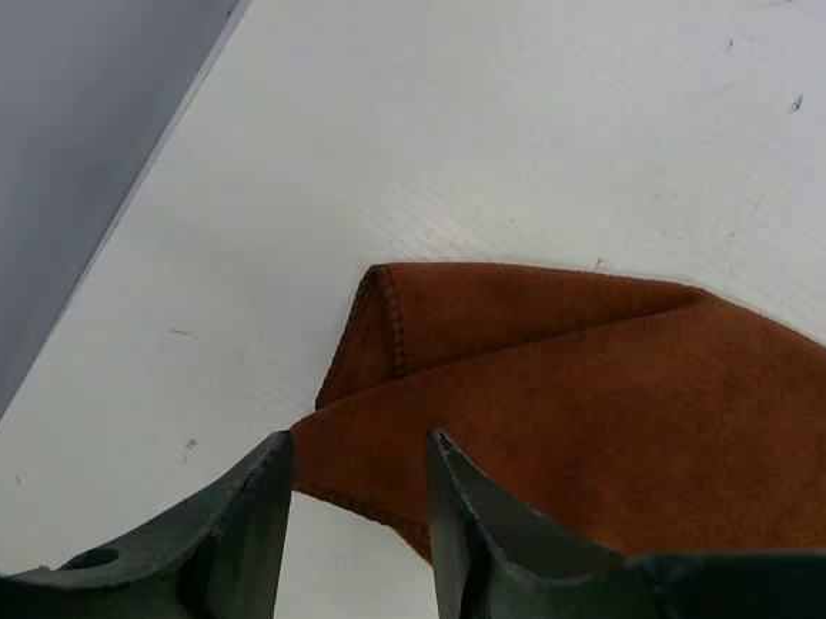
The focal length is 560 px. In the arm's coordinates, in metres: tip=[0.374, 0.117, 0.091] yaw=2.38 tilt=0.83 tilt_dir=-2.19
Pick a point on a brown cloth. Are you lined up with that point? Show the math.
Brown cloth: at (655, 414)
Going straight down, the gripper lands at: (389, 410)
Error right in the picture ≈ 0.098 m
Error up in the picture ≈ -0.002 m
Picture right, in the arm's axes = (cos(yaw), sin(yaw)) = (cos(2.38), sin(2.38)) = (-0.724, 0.690)
Picture up, in the arm's axes = (-sin(yaw), cos(yaw)) = (-0.690, -0.724)
Move = error right · picture right + error up · picture up = 0.098 · (-0.724, 0.690) + (-0.002) · (-0.690, -0.724) = (-0.070, 0.069) m
Goal = tip + move = (0.374, 0.117) + (-0.070, 0.069) = (0.304, 0.186) m
Distance to move = √((-0.070)² + 0.069²) = 0.098 m
Lined up (within 0.02 m)? 0.098 ≥ 0.02, so no
